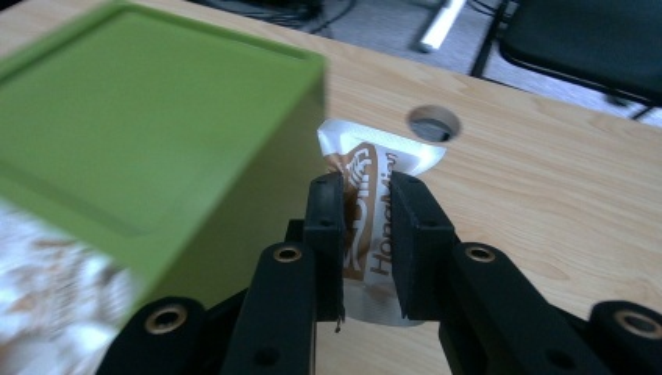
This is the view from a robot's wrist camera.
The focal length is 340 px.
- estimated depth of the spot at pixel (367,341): 205mm.
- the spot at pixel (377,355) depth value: 200mm.
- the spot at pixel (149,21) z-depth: 187mm.
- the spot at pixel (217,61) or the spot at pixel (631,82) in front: The spot at pixel (217,61).
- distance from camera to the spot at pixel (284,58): 166mm.
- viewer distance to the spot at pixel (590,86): 677mm.
